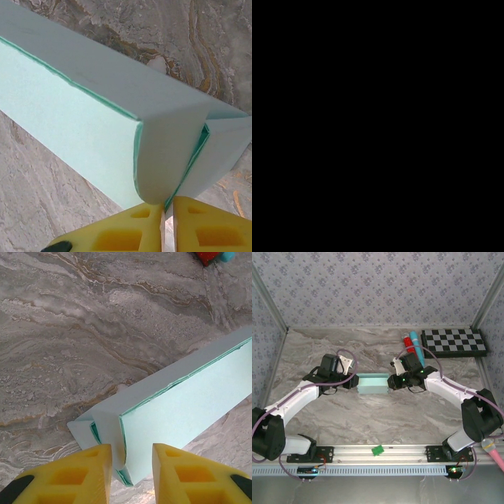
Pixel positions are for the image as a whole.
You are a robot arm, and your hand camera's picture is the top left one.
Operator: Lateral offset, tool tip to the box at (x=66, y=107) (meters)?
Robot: Left by 0.038 meters
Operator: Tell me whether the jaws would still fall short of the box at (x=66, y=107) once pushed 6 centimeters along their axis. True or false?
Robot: False
